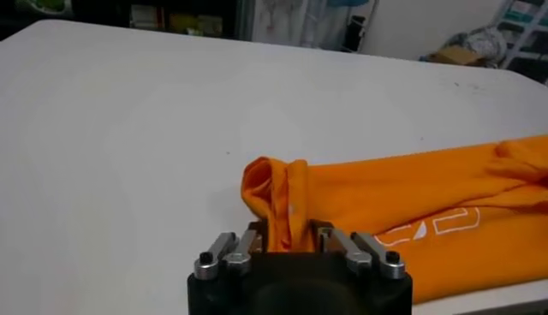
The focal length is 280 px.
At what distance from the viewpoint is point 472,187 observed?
0.290 metres

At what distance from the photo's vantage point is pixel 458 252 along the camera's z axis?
0.254m

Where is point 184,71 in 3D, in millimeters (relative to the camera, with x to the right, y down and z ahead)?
(-145, -139, 446)

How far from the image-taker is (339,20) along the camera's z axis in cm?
200.4

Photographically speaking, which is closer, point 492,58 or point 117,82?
point 117,82

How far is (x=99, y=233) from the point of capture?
0.208 meters

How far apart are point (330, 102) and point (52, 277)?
392 mm

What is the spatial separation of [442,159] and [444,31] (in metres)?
2.477

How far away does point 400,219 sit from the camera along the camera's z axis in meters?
0.266

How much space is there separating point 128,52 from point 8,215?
345 millimetres

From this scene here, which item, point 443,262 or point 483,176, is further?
point 483,176

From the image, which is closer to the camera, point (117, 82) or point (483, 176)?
point (483, 176)

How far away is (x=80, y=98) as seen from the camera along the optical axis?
1.115ft

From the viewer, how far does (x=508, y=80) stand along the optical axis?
2.393 feet

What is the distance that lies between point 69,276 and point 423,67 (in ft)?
2.563

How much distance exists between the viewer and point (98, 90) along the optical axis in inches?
14.21

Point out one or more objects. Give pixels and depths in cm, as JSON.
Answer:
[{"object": "orange fabric", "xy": [274, 185], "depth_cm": 23.0}]

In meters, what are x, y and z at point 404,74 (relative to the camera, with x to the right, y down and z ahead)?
(0.286, -0.186, 0.620)
